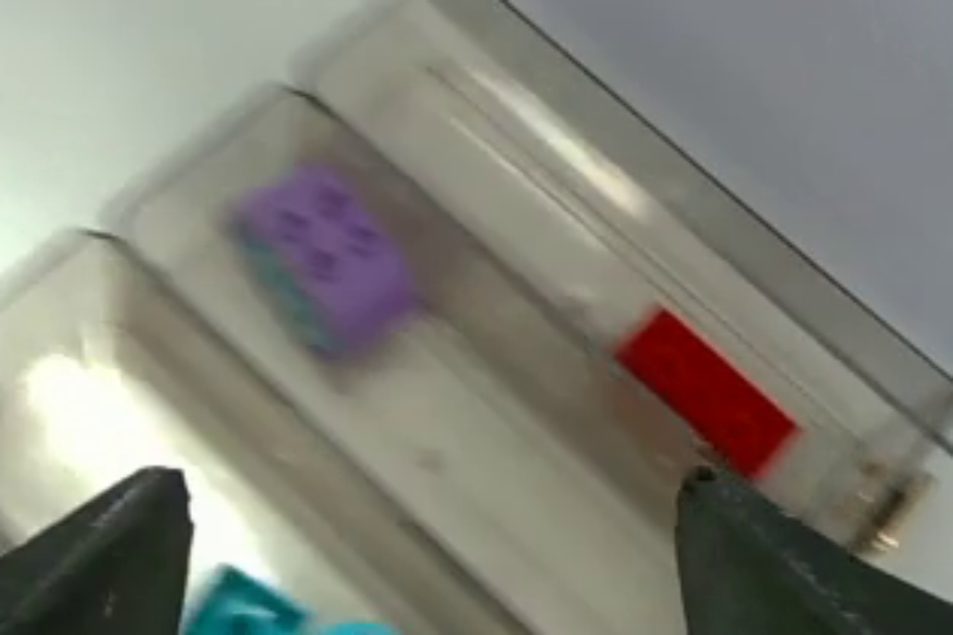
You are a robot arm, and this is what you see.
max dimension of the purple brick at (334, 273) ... 2.4 inches.
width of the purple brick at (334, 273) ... 1.7 inches.
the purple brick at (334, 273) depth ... 14.6 inches.
